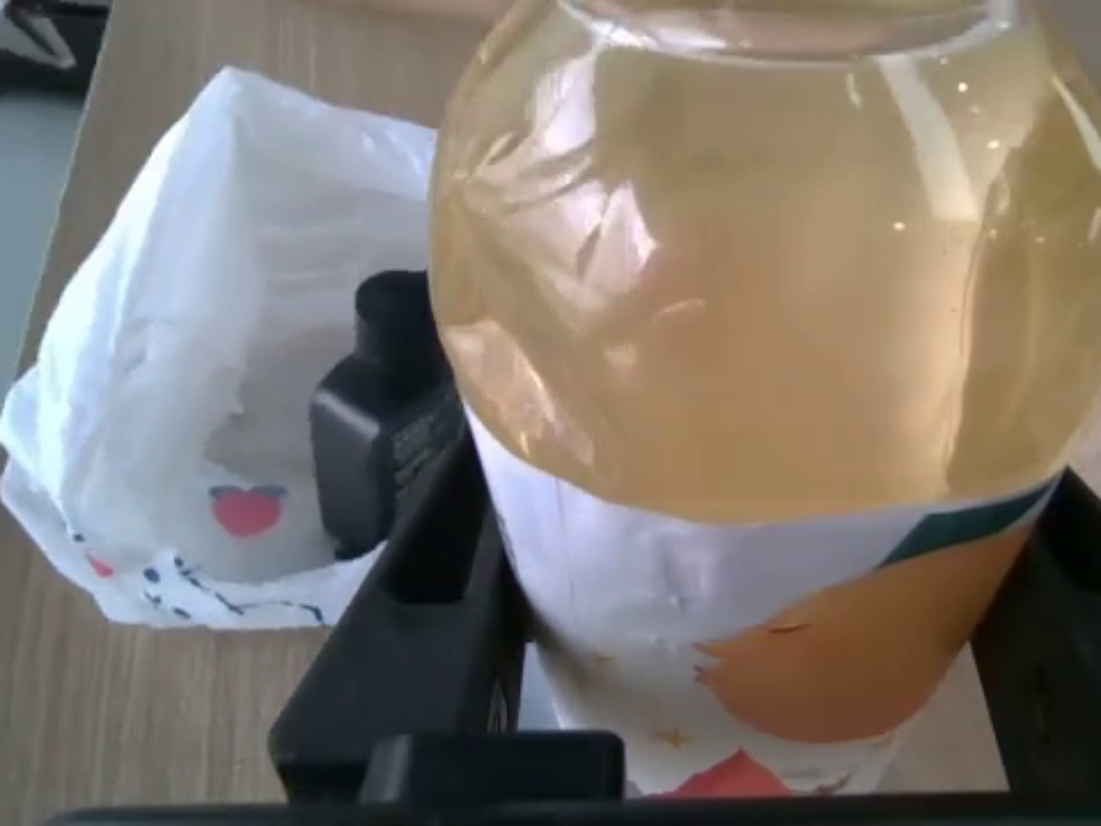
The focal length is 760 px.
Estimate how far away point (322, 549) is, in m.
0.316
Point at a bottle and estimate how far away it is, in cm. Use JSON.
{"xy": [386, 421], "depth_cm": 25.8}
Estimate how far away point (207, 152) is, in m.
0.312
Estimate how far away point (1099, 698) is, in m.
0.070
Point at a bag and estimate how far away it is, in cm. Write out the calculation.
Location: (152, 425)
Endpoints: (160, 624), (258, 77)
Apparent size = √((258 - 160)² + (624 - 77)²) = 556 px
Real size ≈ 23.0 cm
Distance = focal length · real size / apparent size = 760 · 23.0 / 556 = 31.4 cm
